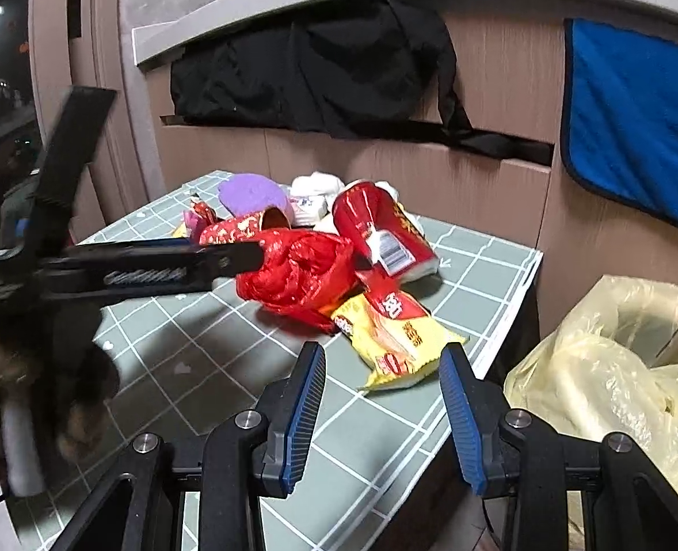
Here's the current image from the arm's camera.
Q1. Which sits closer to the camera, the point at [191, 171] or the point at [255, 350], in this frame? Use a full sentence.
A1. Out of the point at [191, 171] and the point at [255, 350], closest to the camera is the point at [255, 350].

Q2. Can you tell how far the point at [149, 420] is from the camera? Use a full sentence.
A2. The distance from the camera to the point at [149, 420] is 22.1 centimetres.

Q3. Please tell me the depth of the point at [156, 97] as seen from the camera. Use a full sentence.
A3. In camera coordinates, the point at [156, 97] has a depth of 74.2 centimetres.

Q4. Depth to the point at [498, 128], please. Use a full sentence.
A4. The estimated depth of the point at [498, 128] from the camera is 31.3 centimetres.

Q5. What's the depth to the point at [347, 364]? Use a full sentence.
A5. Relative to the camera, the point at [347, 364] sits at a depth of 25.8 centimetres.

